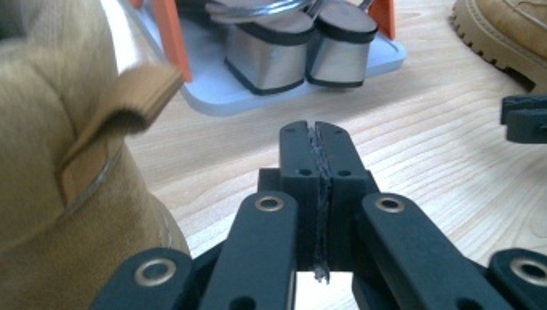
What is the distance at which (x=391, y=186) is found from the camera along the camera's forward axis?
0.248m

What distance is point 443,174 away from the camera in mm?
267

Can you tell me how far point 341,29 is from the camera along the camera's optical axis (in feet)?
0.839

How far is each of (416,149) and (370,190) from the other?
214mm

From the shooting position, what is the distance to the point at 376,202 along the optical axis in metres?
0.077

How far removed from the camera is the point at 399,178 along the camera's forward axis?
25.6 centimetres

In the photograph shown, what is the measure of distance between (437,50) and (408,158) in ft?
0.672

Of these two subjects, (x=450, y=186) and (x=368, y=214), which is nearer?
(x=368, y=214)

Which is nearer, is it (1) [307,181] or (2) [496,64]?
(1) [307,181]

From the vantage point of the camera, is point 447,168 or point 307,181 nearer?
point 307,181

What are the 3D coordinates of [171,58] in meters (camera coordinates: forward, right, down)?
(0.263, -0.076, -0.072)

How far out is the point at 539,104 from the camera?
0.256m

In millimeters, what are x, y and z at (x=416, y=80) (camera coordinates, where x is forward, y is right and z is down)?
(351, 148, -76)

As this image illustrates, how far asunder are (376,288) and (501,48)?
42.5 cm

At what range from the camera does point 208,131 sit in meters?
0.249

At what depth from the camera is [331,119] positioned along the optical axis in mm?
284

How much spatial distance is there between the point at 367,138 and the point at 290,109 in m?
0.066
